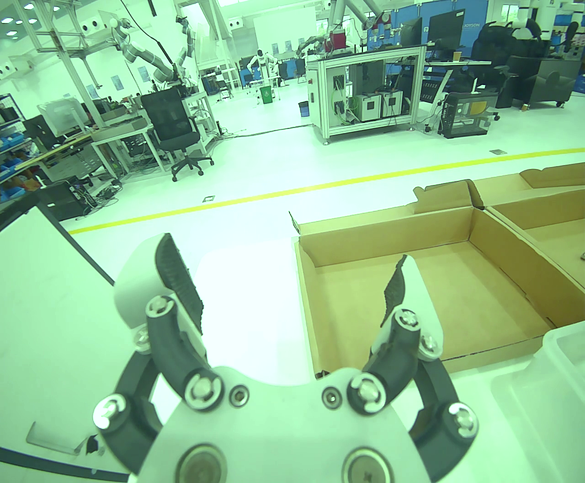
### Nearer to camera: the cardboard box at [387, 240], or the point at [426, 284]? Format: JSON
{"result": "point at [426, 284]"}

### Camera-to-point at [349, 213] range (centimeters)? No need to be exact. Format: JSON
{"result_cm": 170}

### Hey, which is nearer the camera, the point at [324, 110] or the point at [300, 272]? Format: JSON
{"result": "point at [300, 272]"}

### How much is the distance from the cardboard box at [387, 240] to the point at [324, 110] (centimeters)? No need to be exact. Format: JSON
{"result_cm": 283}

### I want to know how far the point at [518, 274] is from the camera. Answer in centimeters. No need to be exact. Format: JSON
{"result_cm": 29}

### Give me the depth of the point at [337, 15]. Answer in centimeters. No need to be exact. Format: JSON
{"result_cm": 239}

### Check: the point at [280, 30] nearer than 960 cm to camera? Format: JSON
{"result": true}

